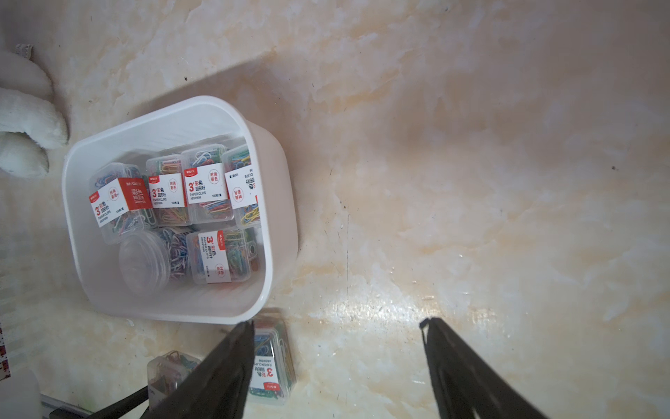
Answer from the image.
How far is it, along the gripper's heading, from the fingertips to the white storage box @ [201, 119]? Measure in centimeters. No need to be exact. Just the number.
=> 15
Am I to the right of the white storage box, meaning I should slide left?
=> yes
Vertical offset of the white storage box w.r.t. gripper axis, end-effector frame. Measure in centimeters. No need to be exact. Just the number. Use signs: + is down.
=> -6
